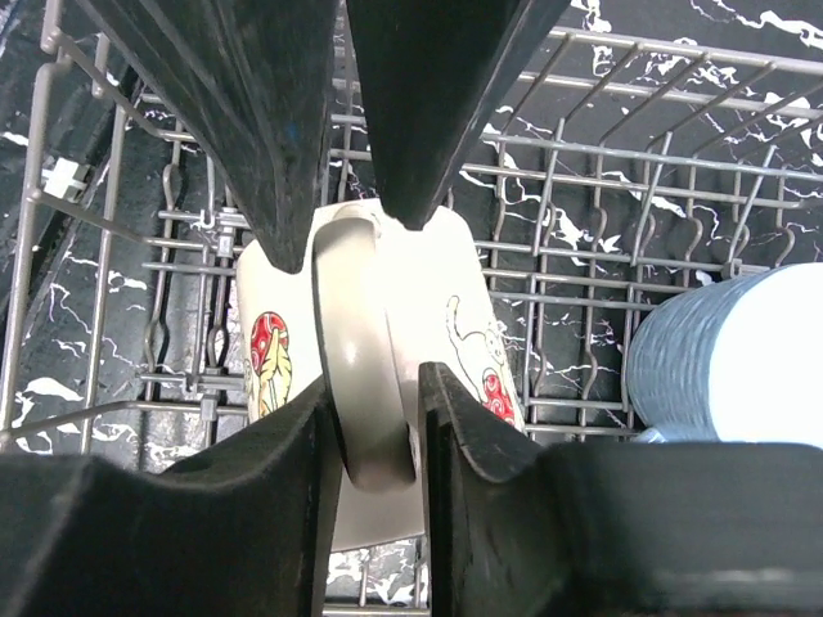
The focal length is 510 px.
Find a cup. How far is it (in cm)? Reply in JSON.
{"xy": [399, 296], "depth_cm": 16.0}
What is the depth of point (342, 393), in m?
0.111
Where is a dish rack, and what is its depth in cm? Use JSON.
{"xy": [633, 192], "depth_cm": 29.9}
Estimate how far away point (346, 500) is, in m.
0.149
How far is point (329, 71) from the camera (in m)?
0.073
